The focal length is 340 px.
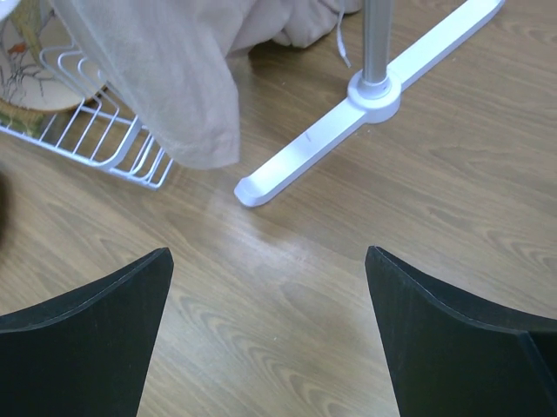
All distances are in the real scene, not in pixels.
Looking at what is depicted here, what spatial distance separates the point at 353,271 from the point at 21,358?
30.0 cm

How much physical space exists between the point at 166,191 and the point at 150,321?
298mm

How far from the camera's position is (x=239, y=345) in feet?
1.100

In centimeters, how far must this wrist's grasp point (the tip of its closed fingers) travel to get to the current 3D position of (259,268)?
21.0

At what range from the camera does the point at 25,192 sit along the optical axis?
43.9 centimetres

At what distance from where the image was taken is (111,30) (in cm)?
15.9

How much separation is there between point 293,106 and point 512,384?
1.250 ft

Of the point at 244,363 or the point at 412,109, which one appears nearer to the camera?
the point at 244,363

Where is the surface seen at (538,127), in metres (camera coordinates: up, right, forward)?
(0.085, 0.264, 0.346)

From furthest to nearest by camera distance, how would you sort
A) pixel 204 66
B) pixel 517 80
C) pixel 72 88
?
pixel 72 88 → pixel 517 80 → pixel 204 66

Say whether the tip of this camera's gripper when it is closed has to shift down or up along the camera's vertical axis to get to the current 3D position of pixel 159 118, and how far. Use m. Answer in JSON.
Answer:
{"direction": "up", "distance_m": 0.076}

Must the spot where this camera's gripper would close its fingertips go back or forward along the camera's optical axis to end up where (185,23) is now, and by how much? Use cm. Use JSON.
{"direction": "forward", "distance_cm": 7.2}

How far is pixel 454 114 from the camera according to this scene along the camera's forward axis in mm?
367

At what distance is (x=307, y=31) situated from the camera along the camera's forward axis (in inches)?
15.08

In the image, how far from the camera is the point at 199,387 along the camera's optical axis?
0.330 m

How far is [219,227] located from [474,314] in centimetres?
32.2

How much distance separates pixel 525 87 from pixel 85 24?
0.410 metres

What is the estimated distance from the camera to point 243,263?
36.0 cm

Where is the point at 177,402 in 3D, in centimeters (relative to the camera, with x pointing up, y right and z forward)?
(-18.8, -10.0, 33.0)

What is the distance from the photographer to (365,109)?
0.361 meters

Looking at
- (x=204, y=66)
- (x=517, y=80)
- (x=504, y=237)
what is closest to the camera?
(x=204, y=66)

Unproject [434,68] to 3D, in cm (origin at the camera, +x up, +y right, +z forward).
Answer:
(16.3, 17.6, 38.8)

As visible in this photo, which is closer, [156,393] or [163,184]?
[156,393]

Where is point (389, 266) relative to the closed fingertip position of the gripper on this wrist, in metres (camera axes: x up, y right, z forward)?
(0.000, 0.043, -0.032)

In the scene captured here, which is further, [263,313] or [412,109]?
[412,109]

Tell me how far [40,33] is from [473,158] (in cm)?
49.7

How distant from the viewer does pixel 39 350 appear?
68mm
